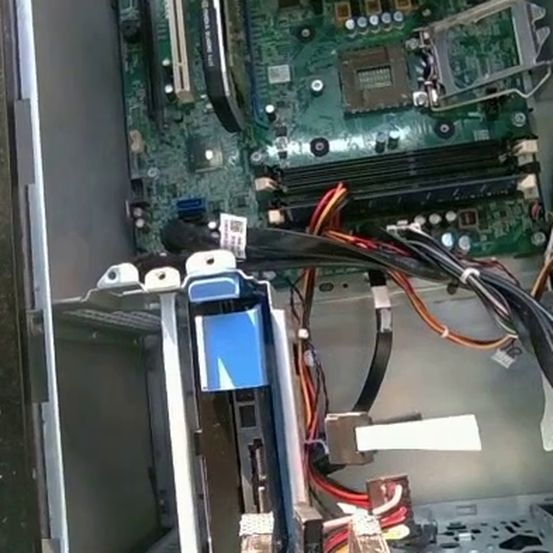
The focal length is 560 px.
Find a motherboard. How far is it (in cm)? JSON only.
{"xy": [275, 89], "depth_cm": 34.7}
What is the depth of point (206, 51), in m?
0.28
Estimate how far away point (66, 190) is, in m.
0.26
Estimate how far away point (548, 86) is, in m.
0.32
